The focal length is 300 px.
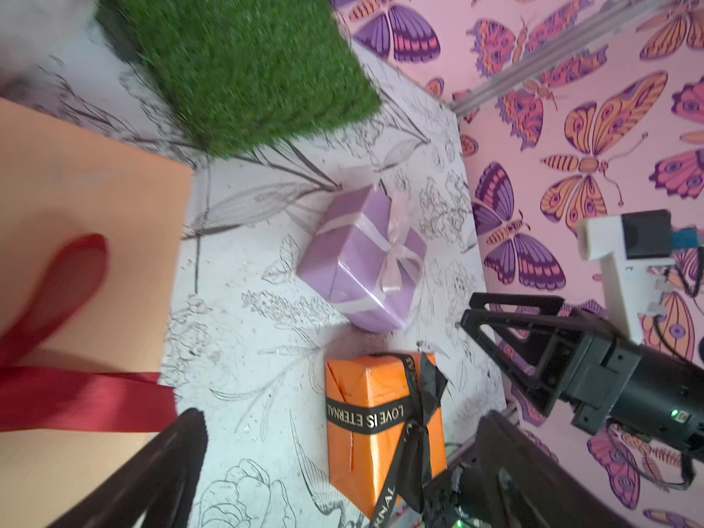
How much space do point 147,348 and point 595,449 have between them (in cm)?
83.4

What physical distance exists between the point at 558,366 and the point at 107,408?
27.0 centimetres

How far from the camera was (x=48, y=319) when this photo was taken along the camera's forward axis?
0.379 ft

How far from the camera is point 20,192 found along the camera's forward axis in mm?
120

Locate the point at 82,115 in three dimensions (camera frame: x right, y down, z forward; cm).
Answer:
(-23.2, -12.0, 24.5)

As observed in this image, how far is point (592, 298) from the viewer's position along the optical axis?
63.3cm

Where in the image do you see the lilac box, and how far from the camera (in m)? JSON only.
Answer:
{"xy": [357, 255], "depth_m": 0.332}

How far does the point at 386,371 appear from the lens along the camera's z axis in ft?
1.089

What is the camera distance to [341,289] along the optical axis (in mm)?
346

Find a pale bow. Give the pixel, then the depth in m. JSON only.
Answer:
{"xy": [393, 255], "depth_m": 0.373}

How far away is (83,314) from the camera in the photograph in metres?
0.127

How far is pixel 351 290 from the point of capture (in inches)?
13.40

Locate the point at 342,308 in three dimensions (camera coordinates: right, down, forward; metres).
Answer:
(-0.013, 0.053, 0.383)

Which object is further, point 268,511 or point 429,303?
point 429,303

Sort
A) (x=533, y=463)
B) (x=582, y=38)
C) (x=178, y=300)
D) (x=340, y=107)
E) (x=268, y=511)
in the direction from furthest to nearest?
(x=582, y=38), (x=340, y=107), (x=268, y=511), (x=178, y=300), (x=533, y=463)

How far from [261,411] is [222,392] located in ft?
0.154

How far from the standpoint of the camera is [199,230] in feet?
0.972

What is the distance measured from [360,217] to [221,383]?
220 millimetres

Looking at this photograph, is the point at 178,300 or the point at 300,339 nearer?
the point at 178,300
